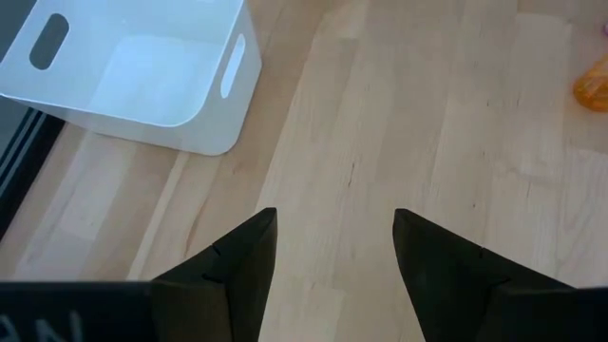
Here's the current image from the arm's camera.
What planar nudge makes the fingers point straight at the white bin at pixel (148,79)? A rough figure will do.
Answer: 183 millimeters left; 39 millimeters up.
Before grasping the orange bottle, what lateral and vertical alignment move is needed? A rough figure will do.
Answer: 224 millimeters right; 35 millimeters up.
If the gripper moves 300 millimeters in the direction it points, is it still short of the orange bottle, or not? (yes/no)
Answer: No.
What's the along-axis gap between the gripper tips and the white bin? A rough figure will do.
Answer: 250 millimeters.
